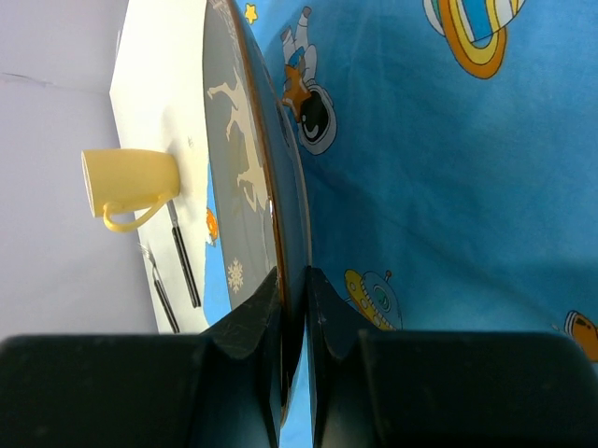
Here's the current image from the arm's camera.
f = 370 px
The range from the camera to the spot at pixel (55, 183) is 31 inches.
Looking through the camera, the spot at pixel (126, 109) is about 27 inches away.
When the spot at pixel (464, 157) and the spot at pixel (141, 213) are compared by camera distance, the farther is the spot at pixel (141, 213).
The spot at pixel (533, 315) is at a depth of 5 inches.
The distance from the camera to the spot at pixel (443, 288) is 6 inches.
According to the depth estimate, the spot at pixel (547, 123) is 4 inches from the camera.
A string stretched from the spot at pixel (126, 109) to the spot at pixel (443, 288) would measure 27 inches.
